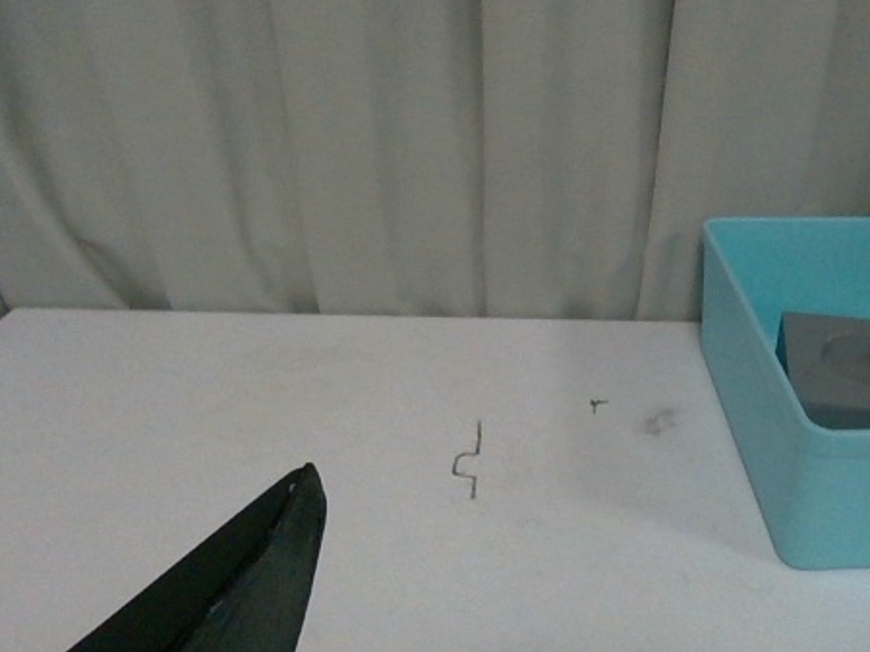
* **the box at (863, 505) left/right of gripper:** right
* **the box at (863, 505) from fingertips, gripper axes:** 5.7 inches to the right, 8.0 inches down, 8.0 inches forward
